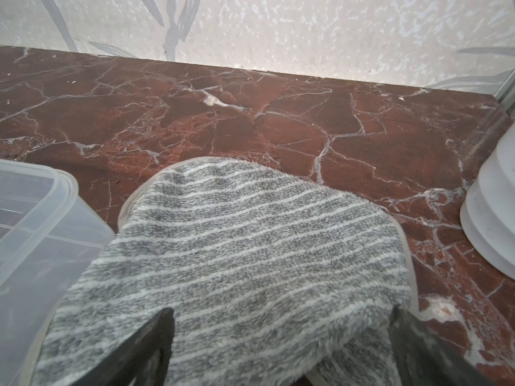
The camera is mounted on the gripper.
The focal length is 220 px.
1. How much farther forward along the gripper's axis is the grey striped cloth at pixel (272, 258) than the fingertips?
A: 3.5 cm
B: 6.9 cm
B
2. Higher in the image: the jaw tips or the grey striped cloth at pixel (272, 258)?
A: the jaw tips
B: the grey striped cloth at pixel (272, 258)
B
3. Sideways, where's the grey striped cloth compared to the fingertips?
left 0.8 cm
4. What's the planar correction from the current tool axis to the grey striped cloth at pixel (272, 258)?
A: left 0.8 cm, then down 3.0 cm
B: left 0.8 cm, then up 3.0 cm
A
